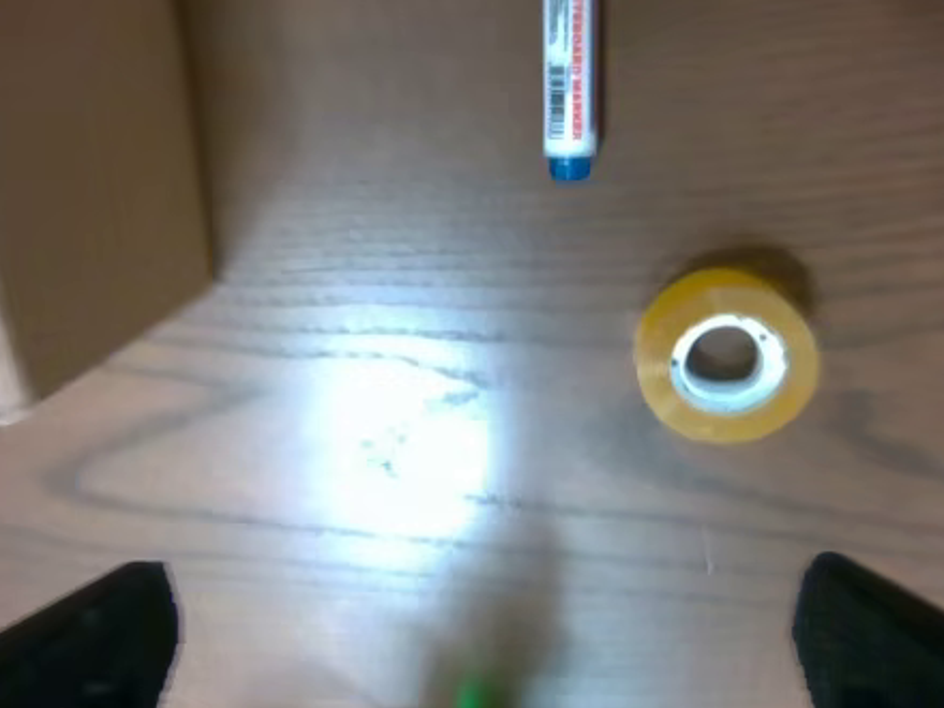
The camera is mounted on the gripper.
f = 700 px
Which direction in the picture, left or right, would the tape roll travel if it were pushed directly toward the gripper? Left.
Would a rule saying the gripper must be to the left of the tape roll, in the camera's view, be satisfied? Yes.
